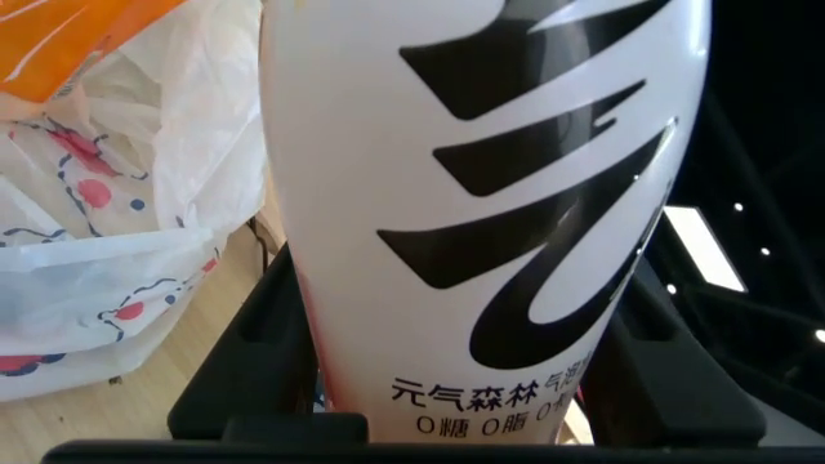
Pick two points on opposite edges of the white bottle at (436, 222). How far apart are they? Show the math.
True span ≈ 5.7 cm
Edges: (285, 222), (656, 222)
Span in the image = 656 − 285 = 371 px
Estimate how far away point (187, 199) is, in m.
0.231
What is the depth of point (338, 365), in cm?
7.8
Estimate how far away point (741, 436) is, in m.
0.063
